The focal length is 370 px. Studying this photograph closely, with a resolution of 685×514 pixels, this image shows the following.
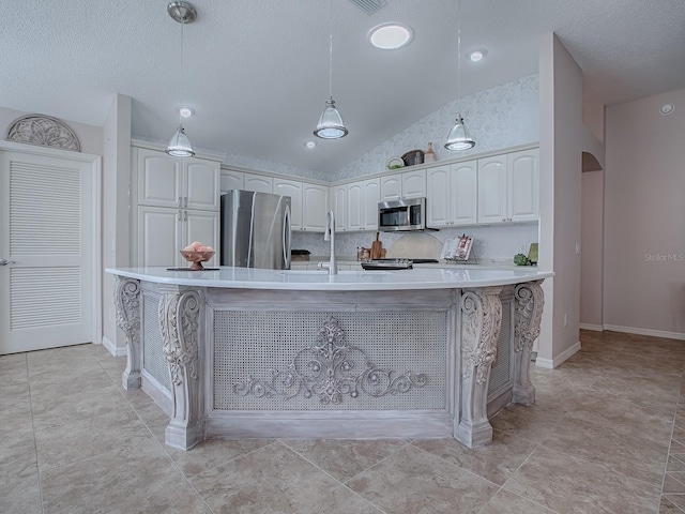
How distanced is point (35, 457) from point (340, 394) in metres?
1.52

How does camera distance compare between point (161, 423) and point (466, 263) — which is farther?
point (466, 263)

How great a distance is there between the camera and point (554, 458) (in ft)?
5.93

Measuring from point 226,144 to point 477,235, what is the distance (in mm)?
3512

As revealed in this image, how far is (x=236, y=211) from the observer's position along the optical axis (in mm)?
4430

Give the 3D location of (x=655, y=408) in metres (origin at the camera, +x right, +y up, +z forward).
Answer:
(2.05, -0.99, 2.40)

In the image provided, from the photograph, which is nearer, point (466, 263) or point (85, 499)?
point (85, 499)

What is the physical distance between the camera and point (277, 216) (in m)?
4.88

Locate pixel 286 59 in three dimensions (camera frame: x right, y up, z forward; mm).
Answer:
(-534, 1875, 3480)

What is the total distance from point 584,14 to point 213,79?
331 centimetres

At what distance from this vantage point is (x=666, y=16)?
296 cm

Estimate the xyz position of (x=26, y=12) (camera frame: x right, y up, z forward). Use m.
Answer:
(-2.20, 1.70, 2.55)

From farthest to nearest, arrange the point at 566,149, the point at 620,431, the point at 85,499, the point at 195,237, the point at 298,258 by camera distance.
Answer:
the point at 298,258 > the point at 195,237 > the point at 566,149 > the point at 620,431 > the point at 85,499

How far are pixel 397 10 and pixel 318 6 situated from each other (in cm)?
66

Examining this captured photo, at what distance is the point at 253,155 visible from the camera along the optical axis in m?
5.37

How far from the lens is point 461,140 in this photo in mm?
2676

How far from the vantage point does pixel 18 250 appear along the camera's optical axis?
3674mm

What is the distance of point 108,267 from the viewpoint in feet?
12.8

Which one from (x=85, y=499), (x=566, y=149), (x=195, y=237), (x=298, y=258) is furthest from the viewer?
(x=298, y=258)

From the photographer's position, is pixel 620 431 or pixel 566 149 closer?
pixel 620 431

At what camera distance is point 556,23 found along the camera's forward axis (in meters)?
3.14

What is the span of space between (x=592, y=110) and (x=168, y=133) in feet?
17.5

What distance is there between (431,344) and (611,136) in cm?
456
